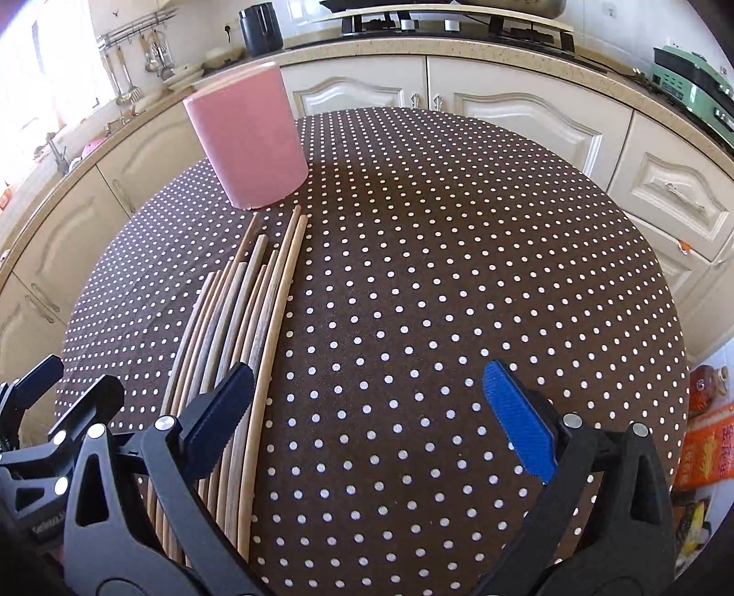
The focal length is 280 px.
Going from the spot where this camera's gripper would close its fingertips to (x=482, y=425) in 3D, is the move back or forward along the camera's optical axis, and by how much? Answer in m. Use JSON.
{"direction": "back", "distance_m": 0.021}

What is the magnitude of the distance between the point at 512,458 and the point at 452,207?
16.4 cm

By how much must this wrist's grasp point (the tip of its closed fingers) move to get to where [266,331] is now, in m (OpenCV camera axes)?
(-0.058, -0.009, 0.020)

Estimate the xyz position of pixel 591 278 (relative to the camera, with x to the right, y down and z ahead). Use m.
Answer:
(0.144, -0.002, 0.143)

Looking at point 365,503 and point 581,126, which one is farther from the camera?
point 581,126

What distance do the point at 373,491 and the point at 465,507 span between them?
41 mm

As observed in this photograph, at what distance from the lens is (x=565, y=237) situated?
16.6 cm

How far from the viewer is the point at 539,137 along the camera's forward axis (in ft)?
1.372

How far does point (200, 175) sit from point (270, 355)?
0.284 metres

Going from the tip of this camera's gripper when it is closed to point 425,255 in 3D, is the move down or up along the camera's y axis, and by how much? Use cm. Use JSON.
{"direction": "up", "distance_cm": 5.3}

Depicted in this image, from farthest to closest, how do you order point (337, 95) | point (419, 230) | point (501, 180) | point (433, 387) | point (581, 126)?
point (337, 95), point (581, 126), point (501, 180), point (419, 230), point (433, 387)

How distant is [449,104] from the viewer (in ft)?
1.517

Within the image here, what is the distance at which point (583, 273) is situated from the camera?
0.480ft

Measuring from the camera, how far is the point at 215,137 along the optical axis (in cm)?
17.9

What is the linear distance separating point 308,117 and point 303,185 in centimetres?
19.2

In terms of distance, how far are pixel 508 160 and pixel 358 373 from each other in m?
0.234

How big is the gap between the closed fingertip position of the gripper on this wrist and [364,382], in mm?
11

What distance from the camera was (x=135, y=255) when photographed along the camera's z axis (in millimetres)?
220

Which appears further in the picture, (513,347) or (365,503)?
(513,347)

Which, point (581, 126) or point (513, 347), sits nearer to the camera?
point (513, 347)

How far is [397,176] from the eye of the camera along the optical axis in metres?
0.225

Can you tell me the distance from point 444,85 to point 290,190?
0.418 m

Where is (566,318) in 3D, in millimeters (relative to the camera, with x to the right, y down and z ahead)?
(111, 21, 131)

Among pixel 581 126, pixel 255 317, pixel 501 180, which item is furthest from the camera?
pixel 581 126

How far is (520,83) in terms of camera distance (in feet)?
1.161

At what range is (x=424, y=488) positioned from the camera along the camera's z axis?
0.095m

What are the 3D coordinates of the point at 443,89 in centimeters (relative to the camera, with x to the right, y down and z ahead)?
(14.5, -37.2, 44.2)
